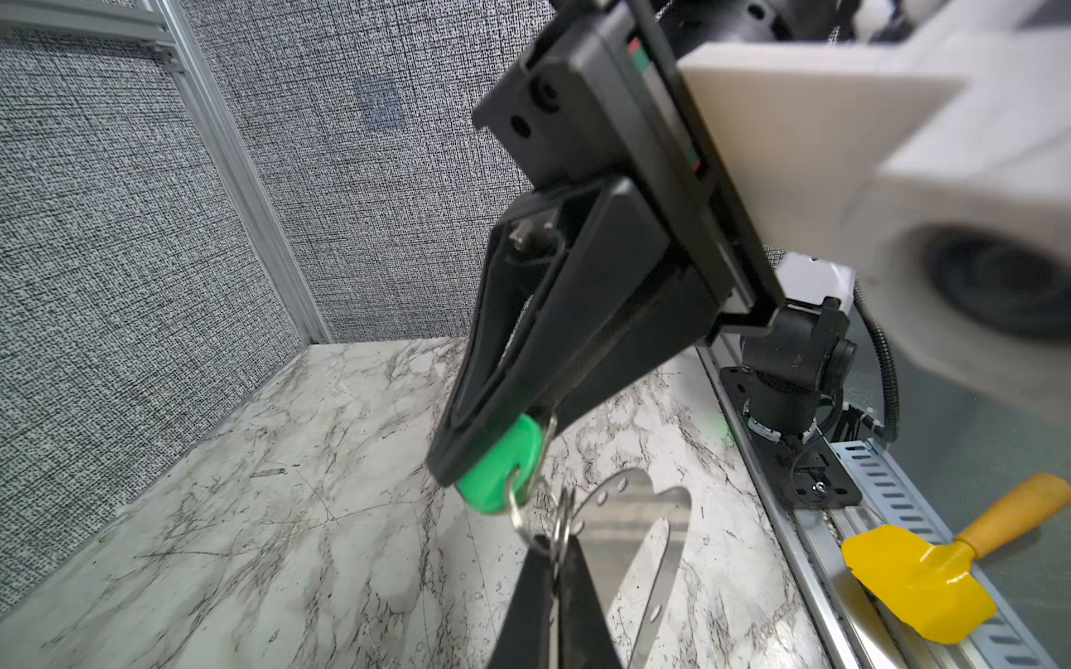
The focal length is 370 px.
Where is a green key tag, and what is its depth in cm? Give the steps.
Location: (519, 449)
Endpoints: (474, 509), (542, 438)
Apparent span = sqrt((542 - 474)^2 + (509 - 438)^2) = 98 px
Real span ≈ 2.2 cm
Distance = focal length * real span / apparent span = 370 * 2.2 / 98 = 8.3 cm
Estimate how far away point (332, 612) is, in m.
0.315
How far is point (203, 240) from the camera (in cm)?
58.1
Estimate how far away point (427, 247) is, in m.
0.678
